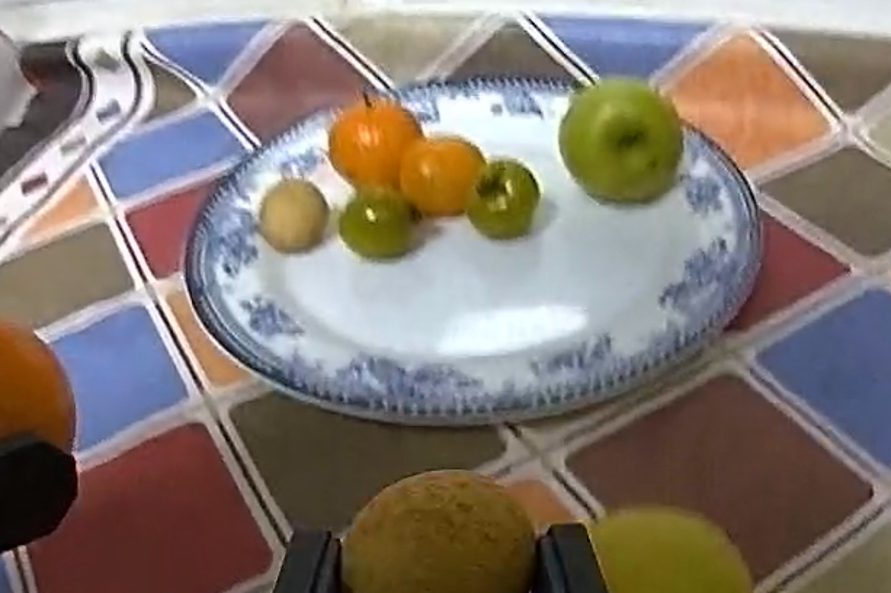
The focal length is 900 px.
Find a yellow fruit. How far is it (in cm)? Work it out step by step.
Pixel: (444, 545)
Endpoints: (342, 569), (532, 569)
Size in pixels = 532 - 342 = 190 px
Real size ≈ 2.5 cm
Depth = focal length · real size / size in pixels = 900 · 2.5 / 190 = 11.8 cm
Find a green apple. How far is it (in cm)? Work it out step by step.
Pixel: (622, 132)
Endpoints: (558, 140), (683, 140)
Size in pixels = 683 - 558 = 125 px
Real size ≈ 4.8 cm
Depth = focal length · real size / size in pixels = 900 · 4.8 / 125 = 34.6 cm
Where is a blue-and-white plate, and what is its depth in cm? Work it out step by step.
Pixel: (468, 329)
Endpoints: (186, 274), (760, 230)
Size in pixels = √((760 - 186)² + (274 - 230)²) = 576 px
Real size ≈ 21.3 cm
Depth = focal length · real size / size in pixels = 900 · 21.3 / 576 = 33.3 cm
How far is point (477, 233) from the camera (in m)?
0.346
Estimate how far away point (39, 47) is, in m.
0.479
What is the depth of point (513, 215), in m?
0.330
